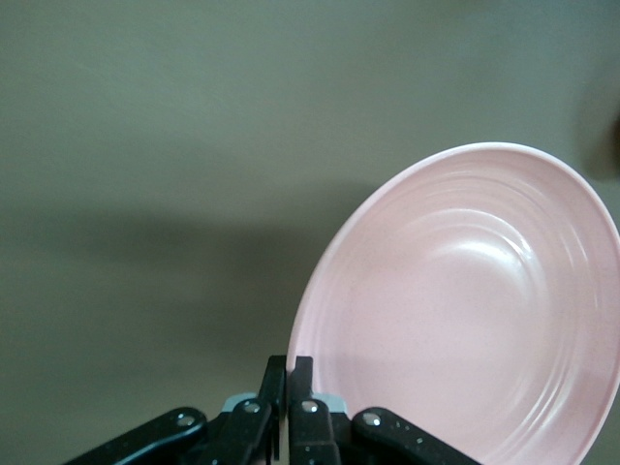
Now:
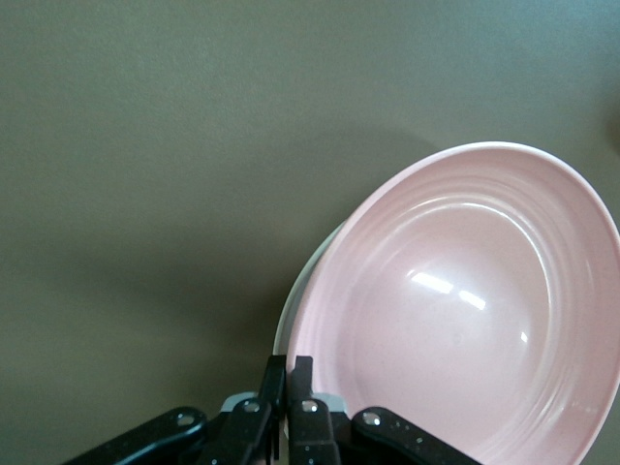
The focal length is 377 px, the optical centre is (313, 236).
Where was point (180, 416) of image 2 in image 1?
on the gripper
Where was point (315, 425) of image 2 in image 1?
on the gripper
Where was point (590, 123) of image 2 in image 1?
[575, 169]
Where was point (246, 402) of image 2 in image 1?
on the gripper
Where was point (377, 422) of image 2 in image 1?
on the gripper
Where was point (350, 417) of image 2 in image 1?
moved
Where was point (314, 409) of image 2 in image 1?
on the gripper
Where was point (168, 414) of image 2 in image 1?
on the gripper
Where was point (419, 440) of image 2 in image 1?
on the gripper
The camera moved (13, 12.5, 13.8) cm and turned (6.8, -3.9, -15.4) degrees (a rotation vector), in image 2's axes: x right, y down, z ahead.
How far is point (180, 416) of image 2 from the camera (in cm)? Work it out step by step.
Match in image 1: it moves with the camera, so can't triangulate
Depth ≈ 11.0 cm
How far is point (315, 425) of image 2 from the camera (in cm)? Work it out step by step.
Match in image 1: it moves with the camera, so can't triangulate
Depth ≈ 10.6 cm
